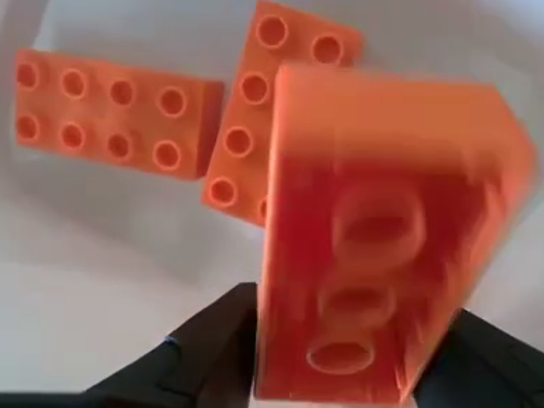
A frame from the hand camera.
Is the surface at (496,23) more in the foreground than the surface at (335,213)? Answer yes or no.
No.
Is the surface at (240,17) more in the foreground than the surface at (389,205)? Answer yes or no.
No.
Is the surface at (250,143) more in the foreground than the surface at (163,31)? Answer yes or no.
Yes.
Kindly provide the distance between the surface at (250,143) and the surface at (335,37). (Unit: m)
0.037
Tell me how far into the scene the surface at (335,37) sits, measured from the camera. (Unit: m)
0.125
Please compute the straight-line distance between the surface at (389,205) and the surface at (496,23). (Unit: m)
0.108
